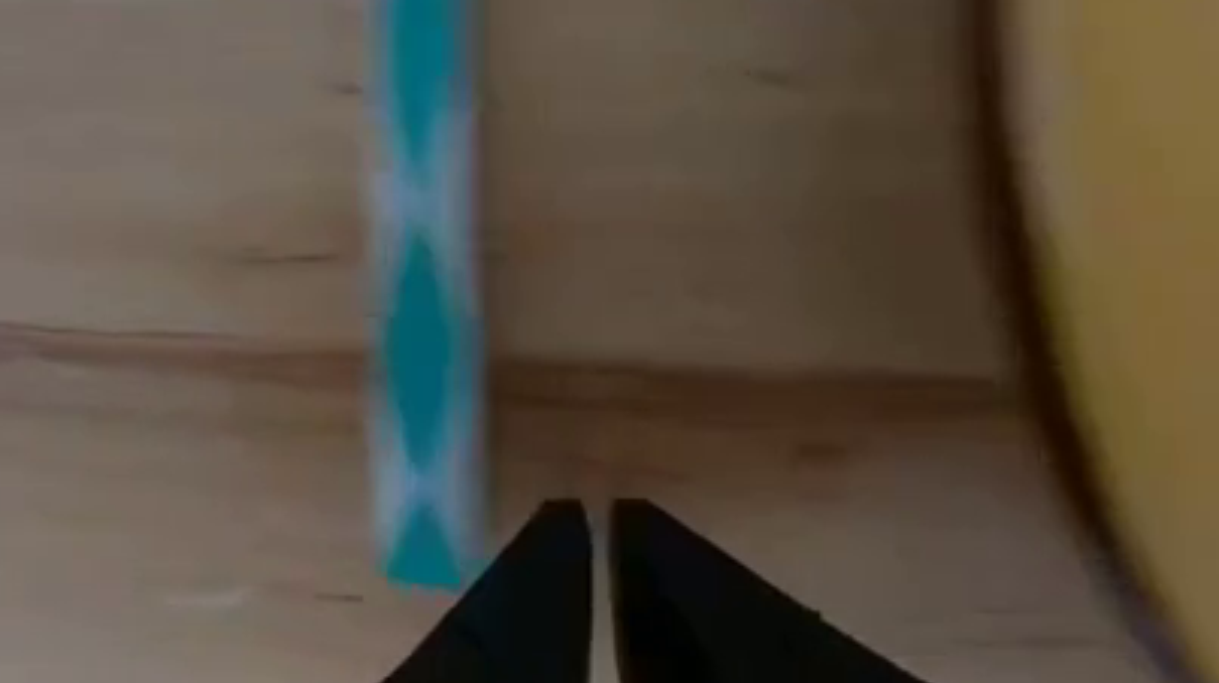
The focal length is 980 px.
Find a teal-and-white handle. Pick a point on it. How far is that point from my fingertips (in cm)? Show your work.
Where the fingertips would meet: at (605, 557), depth: about 11.0 cm
Teal-and-white handle: at (421, 197), depth: about 10.5 cm
Forward = object depth - fingertip depth = 10.5 - 11.0 = -0.5 cm
Right of the fingertips: about -2.0 cm
Down from the fingertips: about -3.9 cm
Straight-line distance = sqrt(forward^2 + right^2 + down^2) = sqrt((-0.5)^2 + (-2.0)^2 + (-3.9)^2) = 4.4 cm
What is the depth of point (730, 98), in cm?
9.8
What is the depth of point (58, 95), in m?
0.10
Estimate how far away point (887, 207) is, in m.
0.10
